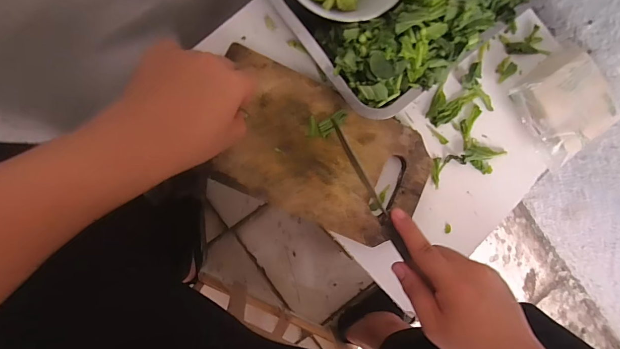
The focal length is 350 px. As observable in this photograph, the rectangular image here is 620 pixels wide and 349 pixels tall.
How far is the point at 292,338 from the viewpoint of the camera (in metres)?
0.748

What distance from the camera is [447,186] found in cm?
44.4

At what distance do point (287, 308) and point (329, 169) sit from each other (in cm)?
45.3

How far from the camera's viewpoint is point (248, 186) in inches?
15.65

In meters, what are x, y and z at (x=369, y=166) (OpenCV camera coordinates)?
(0.074, -0.010, 0.425)

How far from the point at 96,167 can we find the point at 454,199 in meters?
0.396

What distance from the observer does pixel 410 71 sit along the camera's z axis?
1.277 ft

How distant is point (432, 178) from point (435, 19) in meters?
0.187

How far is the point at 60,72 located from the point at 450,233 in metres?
0.530

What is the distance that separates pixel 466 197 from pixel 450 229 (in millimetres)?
47

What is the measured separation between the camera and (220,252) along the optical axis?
0.740 metres

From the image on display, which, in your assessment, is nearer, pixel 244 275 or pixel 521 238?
pixel 244 275

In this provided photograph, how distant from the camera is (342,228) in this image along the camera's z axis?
416 mm

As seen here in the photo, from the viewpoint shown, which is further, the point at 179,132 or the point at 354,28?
the point at 354,28

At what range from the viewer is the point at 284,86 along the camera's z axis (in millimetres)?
404

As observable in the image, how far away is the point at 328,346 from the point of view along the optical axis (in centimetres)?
75.5

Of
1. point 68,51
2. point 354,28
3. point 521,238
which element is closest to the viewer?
point 354,28

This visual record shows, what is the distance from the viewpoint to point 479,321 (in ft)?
0.976

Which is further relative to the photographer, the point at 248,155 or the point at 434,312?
the point at 248,155

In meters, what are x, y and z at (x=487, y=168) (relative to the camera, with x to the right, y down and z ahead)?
(0.234, -0.007, 0.451)

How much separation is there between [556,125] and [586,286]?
1.951ft

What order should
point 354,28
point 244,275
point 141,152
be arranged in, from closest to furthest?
point 141,152
point 354,28
point 244,275

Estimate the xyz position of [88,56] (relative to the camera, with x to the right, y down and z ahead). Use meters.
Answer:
(-0.277, -0.148, 0.438)
